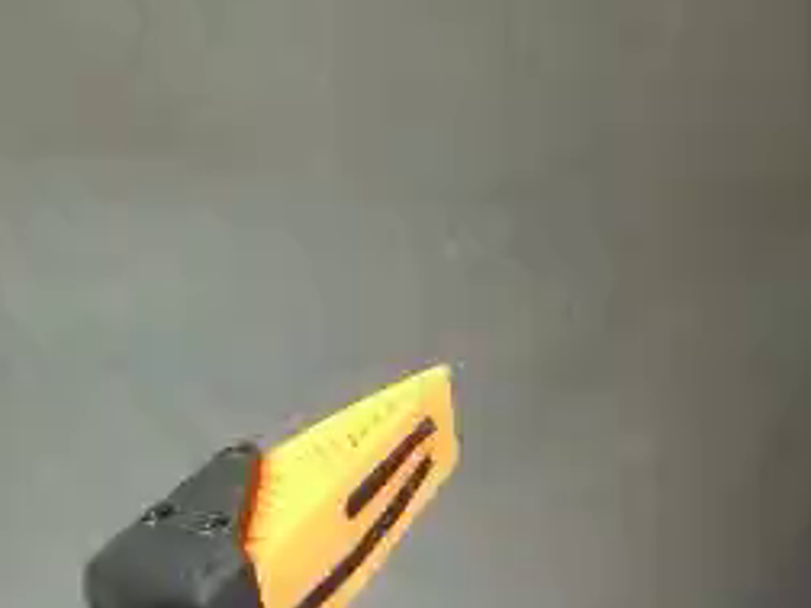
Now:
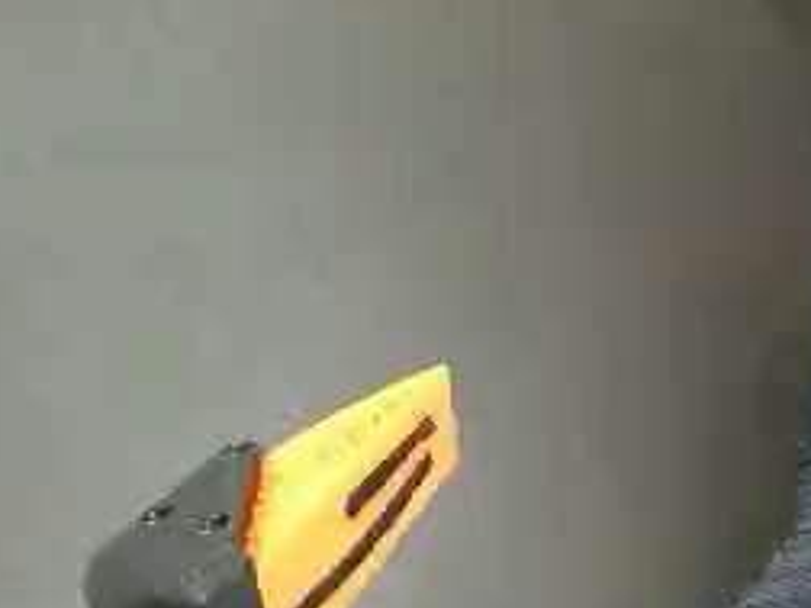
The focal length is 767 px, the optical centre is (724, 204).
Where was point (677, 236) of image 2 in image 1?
[716, 397]
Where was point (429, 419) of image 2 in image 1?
on the gripper
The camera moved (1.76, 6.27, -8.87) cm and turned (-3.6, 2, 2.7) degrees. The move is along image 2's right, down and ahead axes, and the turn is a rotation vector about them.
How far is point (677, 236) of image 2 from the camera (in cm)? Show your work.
Match in image 1: (716, 397)
Lens distortion: small
With the camera's turn undone = (716, 397) rotated by (3.6, -2, -2.7) degrees = (697, 347)
Parallax in y = 347 - 236 = 111 px
Pixels from centre = 347 - 204 = 143 px
Depth = (focal length * move down - pixels from centre * move ahead) / parallax = (767 * 6.27 - 143 * (-8.87)) / 111 = (4809.09 - (-1268.41)) / 111 = 6077.5 / 111 = 54.8 cm
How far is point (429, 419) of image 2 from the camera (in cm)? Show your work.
Match in image 1: it moves with the camera, so can't triangulate
Depth ~ 15.8 cm
